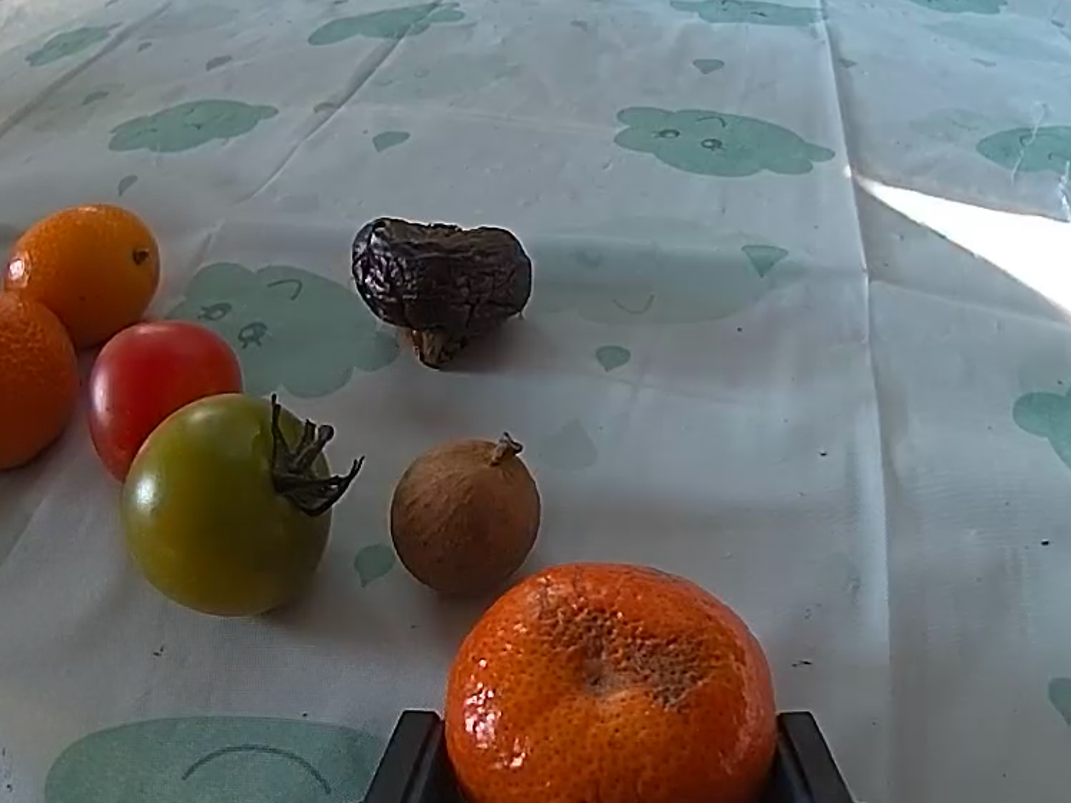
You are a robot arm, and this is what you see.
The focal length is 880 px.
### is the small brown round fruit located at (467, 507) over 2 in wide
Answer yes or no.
no

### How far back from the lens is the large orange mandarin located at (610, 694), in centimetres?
9.9 cm

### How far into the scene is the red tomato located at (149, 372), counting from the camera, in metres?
0.147 m

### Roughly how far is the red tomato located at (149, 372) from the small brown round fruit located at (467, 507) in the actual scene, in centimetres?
6.9 cm

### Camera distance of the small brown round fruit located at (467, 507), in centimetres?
13.4 cm

